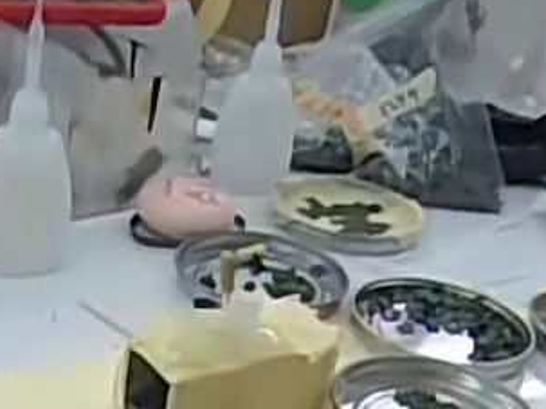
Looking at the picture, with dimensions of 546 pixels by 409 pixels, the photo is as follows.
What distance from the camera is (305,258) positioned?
571 mm

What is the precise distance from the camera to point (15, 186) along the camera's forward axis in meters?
0.520

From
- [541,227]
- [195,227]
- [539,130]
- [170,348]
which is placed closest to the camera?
[170,348]

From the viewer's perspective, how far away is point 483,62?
2.860 feet

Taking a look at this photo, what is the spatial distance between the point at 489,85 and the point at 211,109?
231 millimetres

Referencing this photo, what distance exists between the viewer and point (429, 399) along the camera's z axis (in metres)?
0.470

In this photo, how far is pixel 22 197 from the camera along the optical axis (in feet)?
1.725

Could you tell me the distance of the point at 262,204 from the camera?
0.650 m

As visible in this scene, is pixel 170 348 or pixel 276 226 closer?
pixel 170 348

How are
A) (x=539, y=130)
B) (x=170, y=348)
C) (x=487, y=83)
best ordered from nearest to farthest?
(x=170, y=348) → (x=539, y=130) → (x=487, y=83)

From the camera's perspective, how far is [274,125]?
0.694m

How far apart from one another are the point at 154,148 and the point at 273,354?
209 millimetres

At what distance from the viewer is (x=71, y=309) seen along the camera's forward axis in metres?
0.490

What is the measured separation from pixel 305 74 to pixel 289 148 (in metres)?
0.066

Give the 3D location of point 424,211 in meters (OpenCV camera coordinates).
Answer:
(0.084, 0.004, 0.661)

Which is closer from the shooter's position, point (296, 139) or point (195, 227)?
point (195, 227)

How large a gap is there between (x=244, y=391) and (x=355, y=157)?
0.304 m

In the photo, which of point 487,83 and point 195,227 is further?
point 487,83

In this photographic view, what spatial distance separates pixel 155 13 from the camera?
678mm

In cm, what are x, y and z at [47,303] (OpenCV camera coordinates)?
(-9.6, 4.2, 48.9)

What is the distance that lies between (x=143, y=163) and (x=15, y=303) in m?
0.140

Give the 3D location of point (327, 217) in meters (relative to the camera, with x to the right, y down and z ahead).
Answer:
(0.029, 0.007, 0.638)

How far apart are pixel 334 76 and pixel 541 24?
0.780ft
